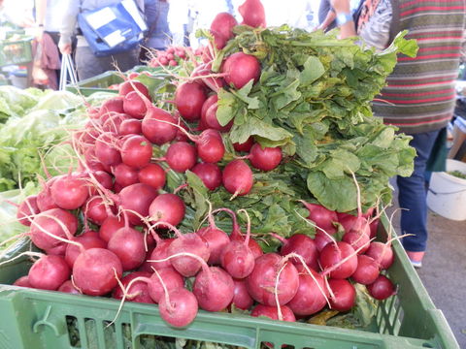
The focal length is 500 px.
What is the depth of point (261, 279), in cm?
45.1
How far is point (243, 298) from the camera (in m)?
0.474
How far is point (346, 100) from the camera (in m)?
0.555
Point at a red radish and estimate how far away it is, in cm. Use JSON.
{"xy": [238, 256], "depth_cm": 44.7}
